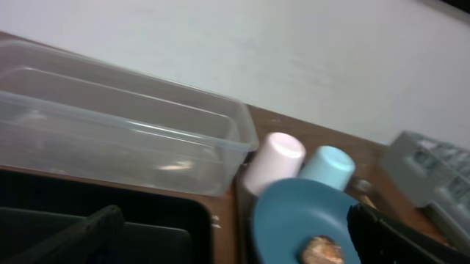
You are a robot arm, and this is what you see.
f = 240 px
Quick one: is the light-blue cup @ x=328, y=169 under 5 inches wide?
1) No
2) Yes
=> 2
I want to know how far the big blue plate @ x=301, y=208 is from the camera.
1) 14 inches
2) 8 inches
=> 1
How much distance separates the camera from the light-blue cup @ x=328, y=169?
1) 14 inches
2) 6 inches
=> 1
